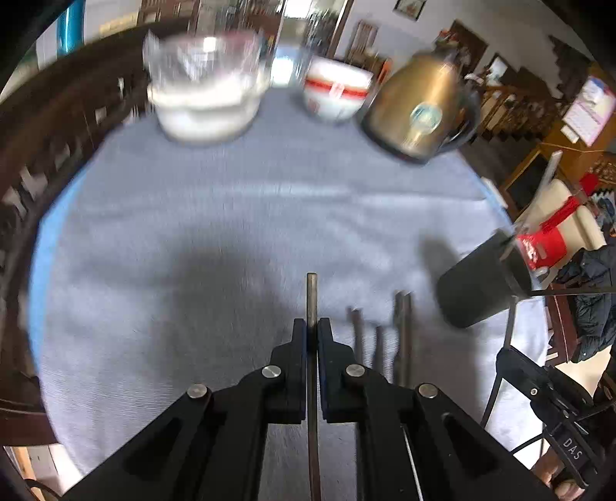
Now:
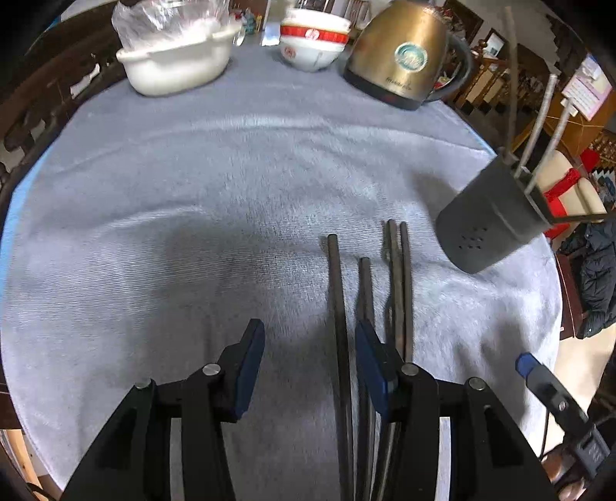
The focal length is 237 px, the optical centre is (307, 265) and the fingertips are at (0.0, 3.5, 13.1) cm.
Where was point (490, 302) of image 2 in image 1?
[477, 351]
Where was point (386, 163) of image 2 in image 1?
[399, 234]
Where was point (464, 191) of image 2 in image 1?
[462, 261]
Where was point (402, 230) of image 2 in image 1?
[410, 299]
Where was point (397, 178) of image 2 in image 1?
[408, 248]
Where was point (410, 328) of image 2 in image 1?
[411, 377]
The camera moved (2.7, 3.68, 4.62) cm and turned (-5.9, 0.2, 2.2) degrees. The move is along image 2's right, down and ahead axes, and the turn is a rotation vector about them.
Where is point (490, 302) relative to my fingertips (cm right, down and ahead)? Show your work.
Match in image 1: (477, 351)
Lens distortion: too large to triangulate
Depth by eye ≈ 18.5 cm
Right of the camera ≈ 18.5 cm
Down from the camera ≈ 3.8 cm
From the fingertips = (right, down, depth) - fingertips = (18.5, 3.8, 18.5) - (0.0, 3.5, 13.1) = (18.5, 0.3, 5.4) cm
Would the fingertips close on that exact spot? no
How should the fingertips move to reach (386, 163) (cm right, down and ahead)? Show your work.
Match in image 1: (399, 234)
Lens distortion: too large to triangulate
Depth by eye ≈ 22.7 cm
Right of the camera ≈ 8.4 cm
Down from the camera ≈ -10.8 cm
From the fingertips = (right, down, depth) - fingertips = (8.4, -10.8, 22.7) - (0.0, 3.5, 13.1) = (8.4, -14.3, 9.6) cm
Would the fingertips close on that exact spot? no
